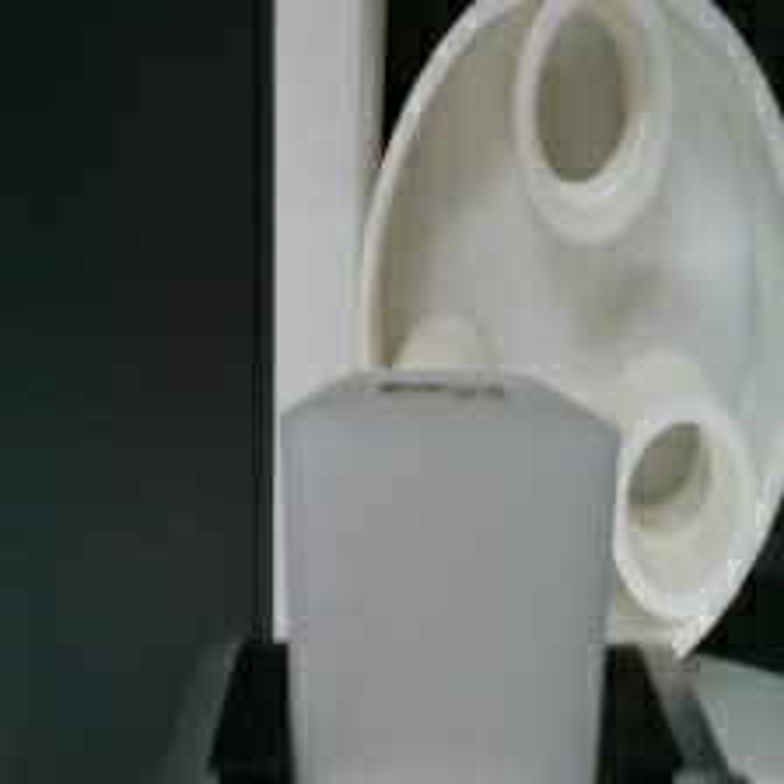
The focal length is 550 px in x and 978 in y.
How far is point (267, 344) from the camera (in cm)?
17.4
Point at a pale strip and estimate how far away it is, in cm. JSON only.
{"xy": [330, 176], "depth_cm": 13.2}
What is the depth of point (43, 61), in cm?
16.9
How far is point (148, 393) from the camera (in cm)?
18.4
